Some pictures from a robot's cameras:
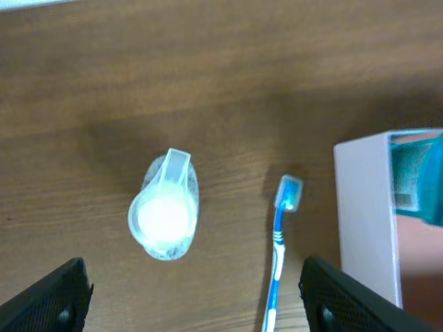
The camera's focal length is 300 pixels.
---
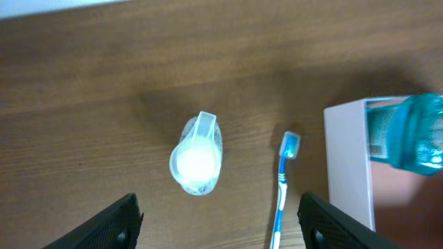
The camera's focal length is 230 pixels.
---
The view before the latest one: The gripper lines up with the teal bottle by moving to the right.
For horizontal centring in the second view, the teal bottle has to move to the left.
